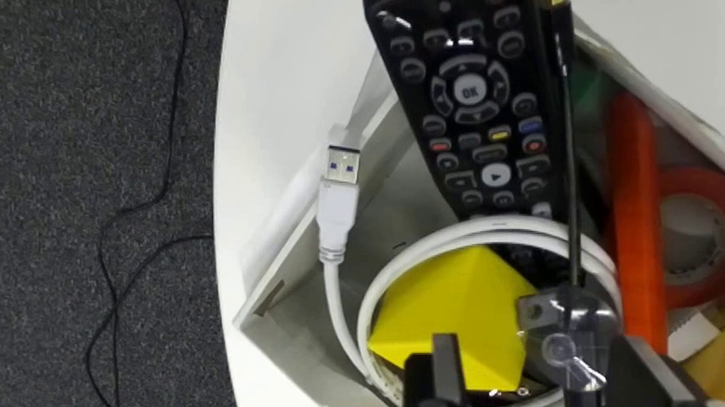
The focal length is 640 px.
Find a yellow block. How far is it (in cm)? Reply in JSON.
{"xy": [454, 295], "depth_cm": 25.6}
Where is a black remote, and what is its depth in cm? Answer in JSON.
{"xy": [454, 17], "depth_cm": 18.2}
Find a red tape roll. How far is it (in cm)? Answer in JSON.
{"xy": [699, 283], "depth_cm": 29.4}
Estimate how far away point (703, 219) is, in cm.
30.2
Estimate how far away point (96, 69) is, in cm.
120.0
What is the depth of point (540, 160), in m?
0.225
